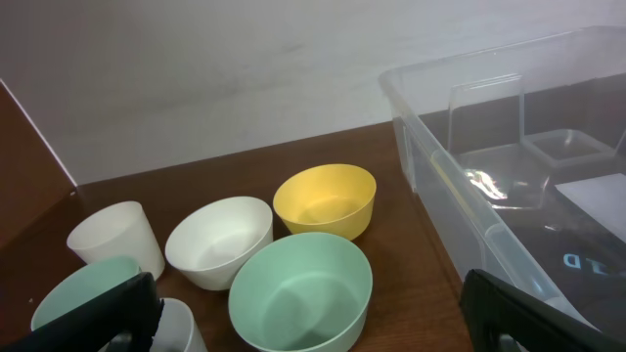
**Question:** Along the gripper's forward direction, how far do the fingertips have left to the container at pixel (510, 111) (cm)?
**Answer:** 35.8 cm

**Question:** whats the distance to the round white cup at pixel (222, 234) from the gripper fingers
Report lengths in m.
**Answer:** 0.321 m

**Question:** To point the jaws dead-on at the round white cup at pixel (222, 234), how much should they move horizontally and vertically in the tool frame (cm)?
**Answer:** left: 11.3 cm, then down: 16.5 cm

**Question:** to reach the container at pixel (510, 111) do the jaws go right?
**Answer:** yes

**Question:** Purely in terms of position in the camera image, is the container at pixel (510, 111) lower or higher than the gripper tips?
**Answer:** higher

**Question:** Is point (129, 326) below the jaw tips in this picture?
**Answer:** yes

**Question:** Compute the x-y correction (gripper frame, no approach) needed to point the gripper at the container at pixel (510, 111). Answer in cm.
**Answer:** right: 26.9 cm, then down: 3.9 cm

